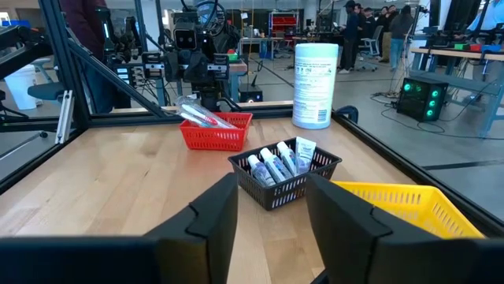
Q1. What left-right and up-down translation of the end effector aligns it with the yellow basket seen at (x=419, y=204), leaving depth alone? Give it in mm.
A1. Move 210mm to the right and 139mm down.

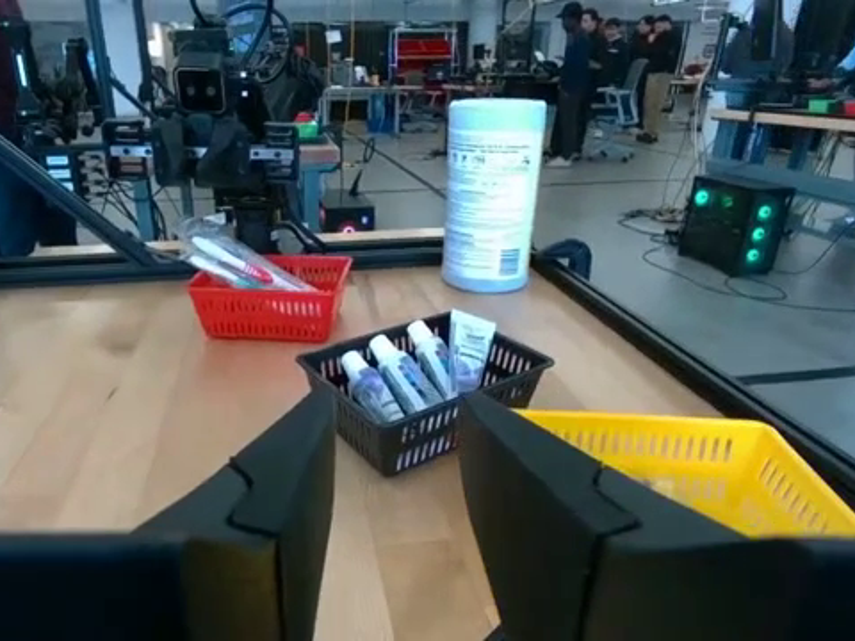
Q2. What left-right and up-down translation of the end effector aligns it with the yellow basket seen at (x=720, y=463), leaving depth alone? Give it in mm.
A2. Move 206mm to the right and 141mm down.

